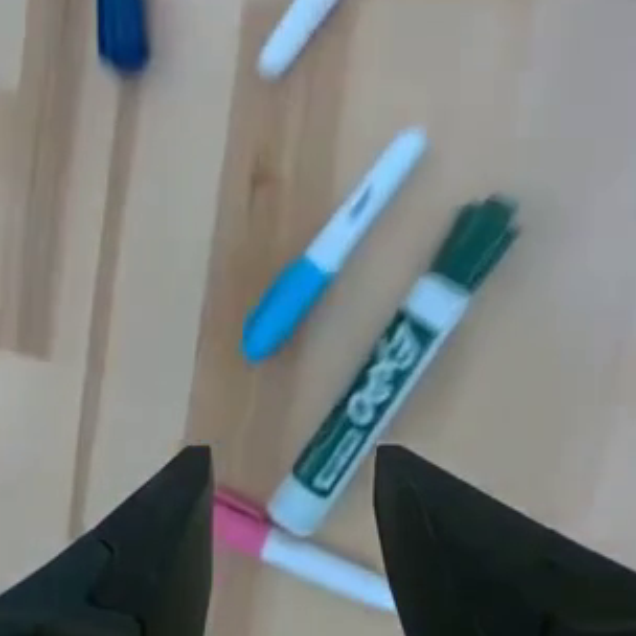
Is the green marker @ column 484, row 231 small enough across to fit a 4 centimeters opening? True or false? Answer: true
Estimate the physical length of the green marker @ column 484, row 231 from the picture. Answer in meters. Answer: 0.122 meters
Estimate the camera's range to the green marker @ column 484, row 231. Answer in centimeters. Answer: 19.9 centimeters
